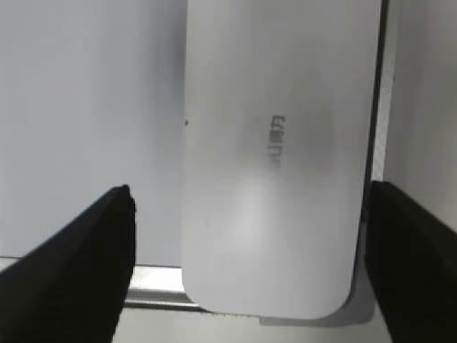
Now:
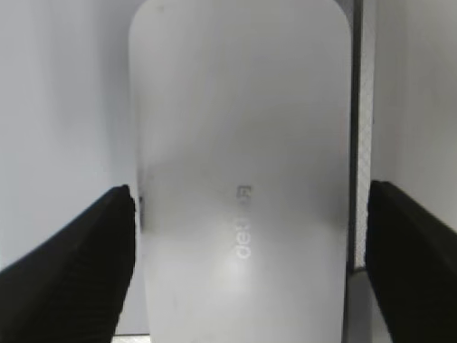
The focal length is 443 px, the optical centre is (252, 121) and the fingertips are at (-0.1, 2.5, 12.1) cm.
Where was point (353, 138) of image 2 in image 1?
[374, 109]
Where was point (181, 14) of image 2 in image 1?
out of view
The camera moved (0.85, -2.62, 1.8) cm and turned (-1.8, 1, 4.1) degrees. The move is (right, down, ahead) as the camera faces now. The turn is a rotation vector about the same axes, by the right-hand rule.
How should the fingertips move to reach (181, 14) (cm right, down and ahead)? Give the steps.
Match in image 1: out of view, so can't triangulate
Depth ≈ 12.8 cm
Right of the camera = (x − centre x) × depth / focal length = (181 − 252) × 12.8 / 443 = -2.1 cm
Down from the camera = (y − centre y) × depth / focal length = (14 − 121) × 12.8 / 443 = -3.1 cm
From the fingertips = (right, down, depth) − fingertips = (-2.1, -3.1, 12.8) − (-0.1, 2.5, 12.1) = (-2.0, -5.6, 0.7) cm
Between the fingers? no
